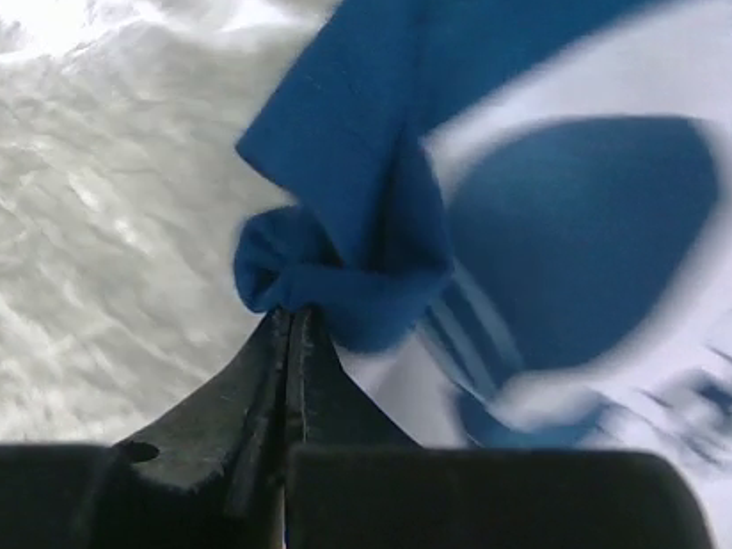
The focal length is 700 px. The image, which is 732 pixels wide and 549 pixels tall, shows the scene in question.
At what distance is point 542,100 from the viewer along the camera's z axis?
0.496 ft

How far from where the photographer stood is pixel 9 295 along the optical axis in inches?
6.99

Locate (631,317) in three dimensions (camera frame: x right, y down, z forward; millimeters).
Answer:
(62, 10, 168)

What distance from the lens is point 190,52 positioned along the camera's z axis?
0.513 feet

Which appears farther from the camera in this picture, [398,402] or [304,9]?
[398,402]

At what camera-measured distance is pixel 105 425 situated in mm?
198

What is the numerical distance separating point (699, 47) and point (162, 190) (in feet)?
0.41

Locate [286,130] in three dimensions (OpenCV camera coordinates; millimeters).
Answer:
(-16, -29, 140)

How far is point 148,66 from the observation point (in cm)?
15.7

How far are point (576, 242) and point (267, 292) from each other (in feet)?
0.23

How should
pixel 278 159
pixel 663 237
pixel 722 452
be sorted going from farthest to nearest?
pixel 722 452 > pixel 663 237 > pixel 278 159

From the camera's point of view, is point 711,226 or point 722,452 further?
point 722,452

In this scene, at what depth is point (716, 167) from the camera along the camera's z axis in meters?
0.16

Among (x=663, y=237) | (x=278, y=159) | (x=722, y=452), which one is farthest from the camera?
(x=722, y=452)

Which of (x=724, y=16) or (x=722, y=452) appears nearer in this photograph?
(x=724, y=16)

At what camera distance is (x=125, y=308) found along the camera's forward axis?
18.3cm

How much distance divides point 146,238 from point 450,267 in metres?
0.08

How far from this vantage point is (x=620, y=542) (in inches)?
1.27

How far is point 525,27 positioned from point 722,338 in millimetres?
91

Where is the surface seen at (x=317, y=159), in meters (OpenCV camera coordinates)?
(-0.010, -0.023, 0.140)

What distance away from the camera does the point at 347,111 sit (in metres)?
0.14

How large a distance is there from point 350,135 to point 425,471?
0.381ft

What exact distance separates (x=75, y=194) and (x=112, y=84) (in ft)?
0.10
